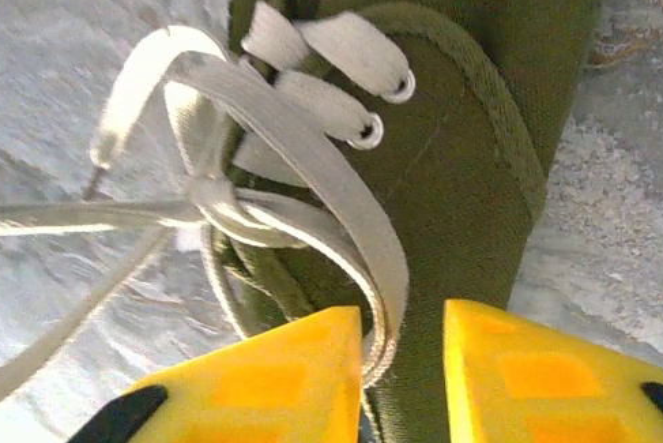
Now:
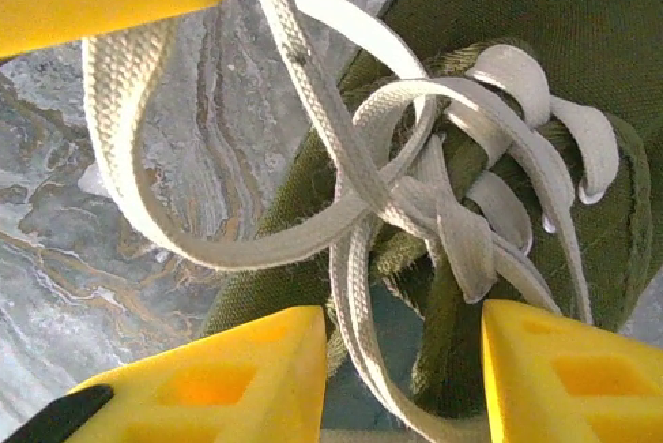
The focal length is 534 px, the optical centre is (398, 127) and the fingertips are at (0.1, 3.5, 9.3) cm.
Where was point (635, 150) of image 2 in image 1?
[425, 22]
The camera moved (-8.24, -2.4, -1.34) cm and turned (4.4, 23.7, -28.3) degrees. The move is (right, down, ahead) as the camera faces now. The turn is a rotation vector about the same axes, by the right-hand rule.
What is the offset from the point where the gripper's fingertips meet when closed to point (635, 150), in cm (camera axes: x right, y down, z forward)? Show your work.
Same point in image 1: (425, 22)
Lens distortion: small
Corrected for the turn = (425, 22) rotated by (-4.4, -23.7, 28.3) degrees = (246, 30)
Disparity in x = 246 - 635 = -389 px
Pixels from centre = 246 - 398 = -152 px
Depth = (focal length * move right - pixels from centre * move ahead) / disparity = (534 * (-8.24) - (-152) * (-1.34)) / (-389) = (-4400.16 - 203.68) / (-389) = -4603.84 / (-389) = 11.8 cm
Right of the camera = (x - centre x) * depth / focal length = (635 - 398) * 11.8 / 534 = 5.2 cm
Down from the camera = (y - centre y) * depth / focal length = (150 - 127) * 11.8 / 534 = 0.5 cm
Offset = (right, down, depth) - fingertips = (5.2, 0.5, 11.8) - (0.1, 3.5, 9.3) = (5.1, -3.0, 2.5) cm
Between the fingers? no
